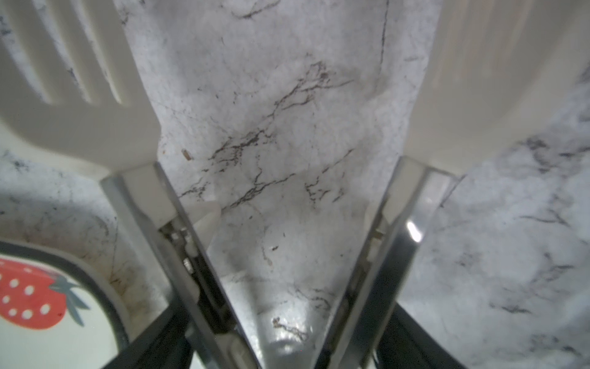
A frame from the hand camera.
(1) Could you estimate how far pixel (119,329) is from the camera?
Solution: Approx. 91 mm.
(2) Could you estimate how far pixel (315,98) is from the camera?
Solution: Approx. 91 mm.
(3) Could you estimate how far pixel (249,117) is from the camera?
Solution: Approx. 95 mm.
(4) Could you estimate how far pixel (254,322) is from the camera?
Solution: Approx. 104 mm.
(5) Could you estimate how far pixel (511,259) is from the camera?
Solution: Approx. 90 mm.
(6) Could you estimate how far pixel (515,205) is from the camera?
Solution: Approx. 87 mm.
